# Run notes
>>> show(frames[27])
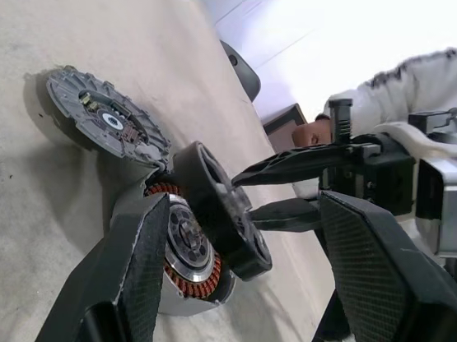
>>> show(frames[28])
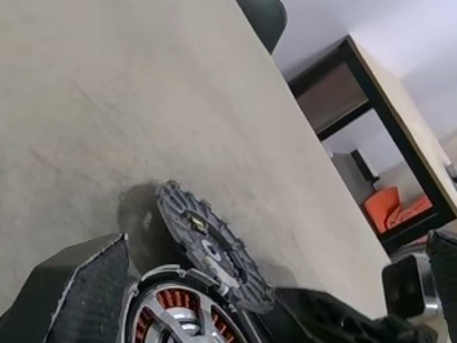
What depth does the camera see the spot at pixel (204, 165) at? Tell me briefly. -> That's 0.358 m.
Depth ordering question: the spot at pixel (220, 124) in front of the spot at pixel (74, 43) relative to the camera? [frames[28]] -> No
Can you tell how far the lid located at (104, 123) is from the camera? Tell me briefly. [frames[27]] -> It's 0.184 m away.
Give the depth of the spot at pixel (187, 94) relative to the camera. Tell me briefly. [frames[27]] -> I'd say 0.379 m.
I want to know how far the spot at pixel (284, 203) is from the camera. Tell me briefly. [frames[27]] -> 0.212 m.
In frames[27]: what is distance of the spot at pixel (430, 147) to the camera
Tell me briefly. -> Around 0.172 m.
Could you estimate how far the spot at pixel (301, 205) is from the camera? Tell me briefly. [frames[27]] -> Somewhere near 0.207 m.
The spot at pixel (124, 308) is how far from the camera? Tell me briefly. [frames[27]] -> I'd estimate 0.061 m.
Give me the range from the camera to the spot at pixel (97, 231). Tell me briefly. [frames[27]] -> 0.164 m, roughly.
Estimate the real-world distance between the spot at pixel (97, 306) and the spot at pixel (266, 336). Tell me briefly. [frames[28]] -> Close to 0.229 m.
